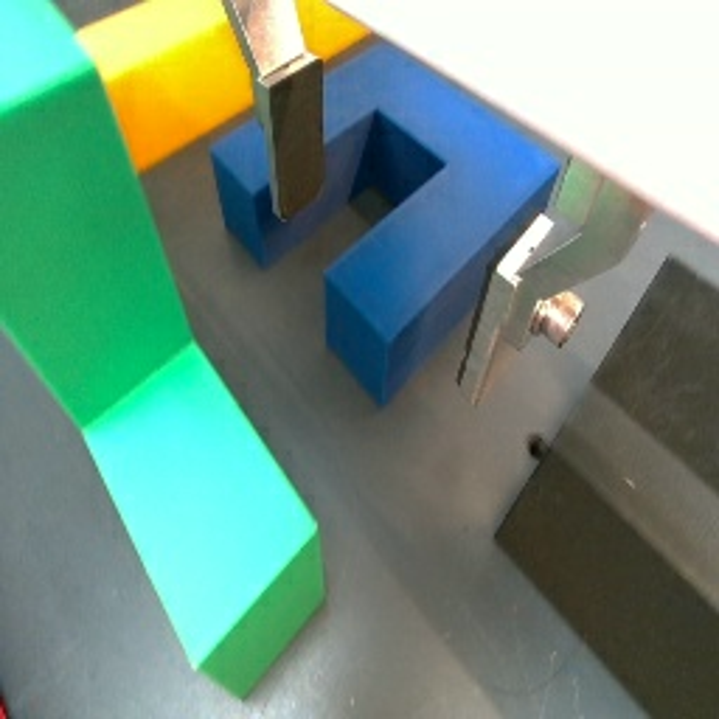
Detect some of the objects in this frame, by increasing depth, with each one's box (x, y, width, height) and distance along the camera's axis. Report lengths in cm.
green L-shaped block: [0, 0, 323, 697], 9.1 cm
blue U-shaped block: [211, 45, 348, 359], 16.6 cm
yellow block: [79, 0, 289, 171], 20.2 cm

